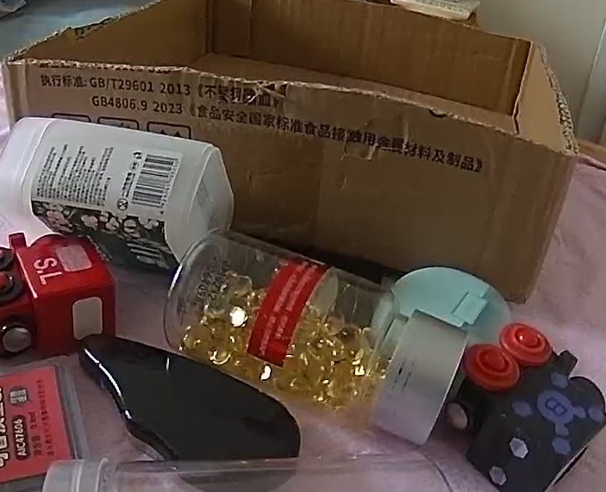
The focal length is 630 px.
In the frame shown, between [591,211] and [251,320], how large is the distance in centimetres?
27.1

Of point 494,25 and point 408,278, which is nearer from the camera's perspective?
point 408,278

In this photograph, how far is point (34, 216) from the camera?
22.8 cm

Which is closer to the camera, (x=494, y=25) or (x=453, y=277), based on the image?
(x=453, y=277)

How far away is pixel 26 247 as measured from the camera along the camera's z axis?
0.766ft

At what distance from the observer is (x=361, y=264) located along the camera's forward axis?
271 millimetres

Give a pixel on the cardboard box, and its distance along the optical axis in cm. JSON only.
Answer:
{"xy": [438, 172], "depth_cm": 24.5}

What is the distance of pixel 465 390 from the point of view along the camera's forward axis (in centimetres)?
19.3

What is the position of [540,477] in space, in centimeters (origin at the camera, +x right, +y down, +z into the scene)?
(7.3, 6.5, 17.4)

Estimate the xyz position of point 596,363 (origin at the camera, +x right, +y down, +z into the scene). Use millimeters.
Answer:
(124, 43, 246)

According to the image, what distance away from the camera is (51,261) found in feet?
0.717

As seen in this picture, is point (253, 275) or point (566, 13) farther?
point (566, 13)

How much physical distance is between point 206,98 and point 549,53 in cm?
122.0

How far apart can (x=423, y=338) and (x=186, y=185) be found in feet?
0.311

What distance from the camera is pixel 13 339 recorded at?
0.202 m

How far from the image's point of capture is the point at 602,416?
0.186m

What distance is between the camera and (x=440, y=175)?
245mm
